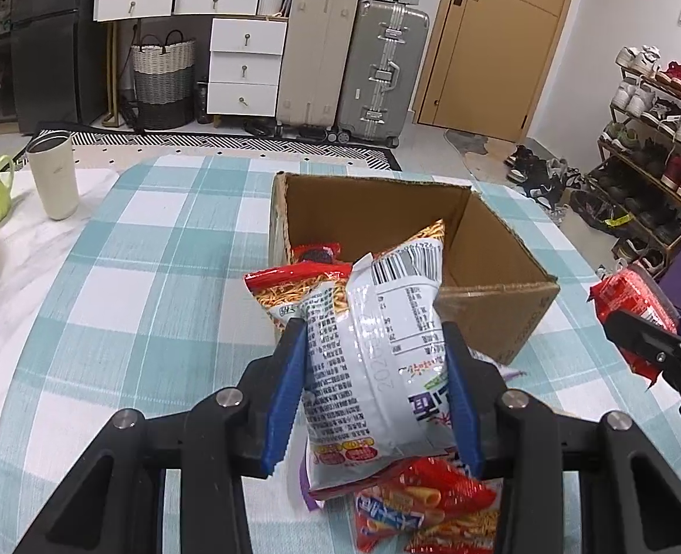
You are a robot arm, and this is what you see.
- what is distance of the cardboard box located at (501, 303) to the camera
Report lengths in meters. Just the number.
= 0.304
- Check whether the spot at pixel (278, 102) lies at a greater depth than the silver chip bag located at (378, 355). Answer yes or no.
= Yes.
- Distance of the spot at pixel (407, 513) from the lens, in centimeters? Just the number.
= 21.3
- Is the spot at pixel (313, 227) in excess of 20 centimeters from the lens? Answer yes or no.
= Yes.
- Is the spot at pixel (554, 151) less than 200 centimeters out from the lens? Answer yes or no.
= No.
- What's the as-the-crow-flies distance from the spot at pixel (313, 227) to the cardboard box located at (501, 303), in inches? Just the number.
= 10.0
